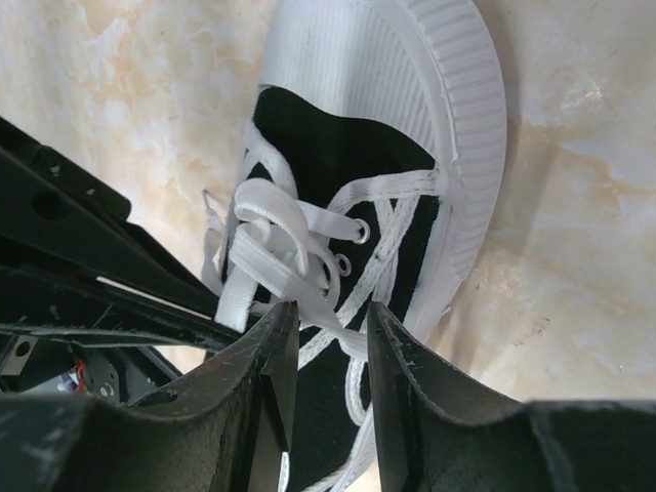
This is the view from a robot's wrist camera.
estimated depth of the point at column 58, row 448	3.2 cm
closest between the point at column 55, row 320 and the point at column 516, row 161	the point at column 55, row 320
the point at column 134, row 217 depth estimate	32.8 cm
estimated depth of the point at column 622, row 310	14.5 cm
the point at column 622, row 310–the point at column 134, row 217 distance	30.5 cm
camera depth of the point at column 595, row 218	14.3 cm
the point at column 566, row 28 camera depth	13.2 cm
